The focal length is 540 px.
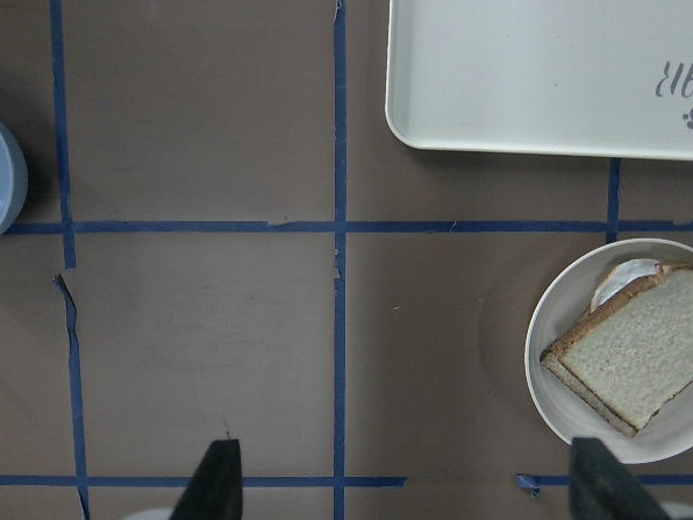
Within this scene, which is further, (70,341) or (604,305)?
(70,341)

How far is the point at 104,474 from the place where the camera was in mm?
510

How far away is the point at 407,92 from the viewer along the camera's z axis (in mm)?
462

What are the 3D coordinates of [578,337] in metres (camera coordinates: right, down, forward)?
(0.193, 0.065, 0.444)

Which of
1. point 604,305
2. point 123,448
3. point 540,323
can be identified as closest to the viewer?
point 604,305

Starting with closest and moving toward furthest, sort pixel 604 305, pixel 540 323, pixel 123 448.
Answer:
pixel 604 305 → pixel 540 323 → pixel 123 448

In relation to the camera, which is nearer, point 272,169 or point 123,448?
point 272,169

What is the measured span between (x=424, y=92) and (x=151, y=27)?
23.9 centimetres

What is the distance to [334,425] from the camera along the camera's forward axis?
50.0cm

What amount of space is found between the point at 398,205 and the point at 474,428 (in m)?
0.22

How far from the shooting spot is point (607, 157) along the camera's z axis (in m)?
0.47

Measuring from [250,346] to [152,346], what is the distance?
89 millimetres

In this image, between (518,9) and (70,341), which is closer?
(518,9)

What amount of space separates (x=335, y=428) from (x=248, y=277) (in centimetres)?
16.1

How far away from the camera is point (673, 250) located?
1.499ft

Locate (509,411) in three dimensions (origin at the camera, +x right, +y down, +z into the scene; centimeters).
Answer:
(15.2, 14.0, 49.7)

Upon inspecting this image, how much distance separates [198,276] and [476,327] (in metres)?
0.26

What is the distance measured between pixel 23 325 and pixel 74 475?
149mm

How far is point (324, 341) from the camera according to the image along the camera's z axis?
491 millimetres

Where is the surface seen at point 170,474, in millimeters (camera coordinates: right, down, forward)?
(-165, 200, 509)

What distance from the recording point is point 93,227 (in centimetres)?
48.3

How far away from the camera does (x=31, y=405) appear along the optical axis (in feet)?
1.65

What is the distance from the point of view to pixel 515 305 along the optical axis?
48.6 cm
